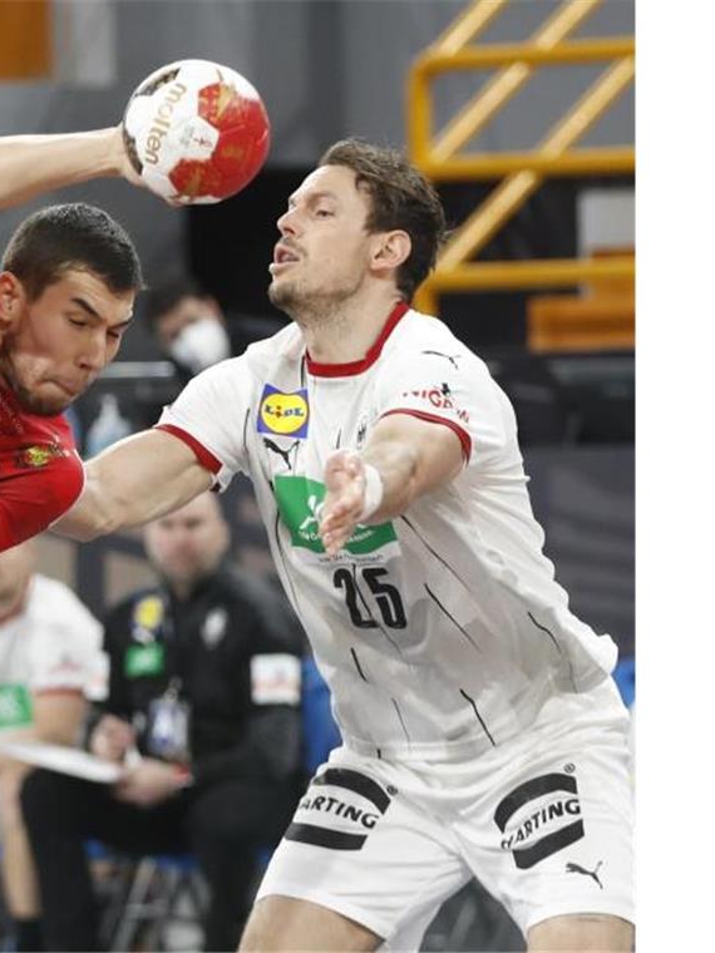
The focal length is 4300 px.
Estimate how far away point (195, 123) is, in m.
8.555
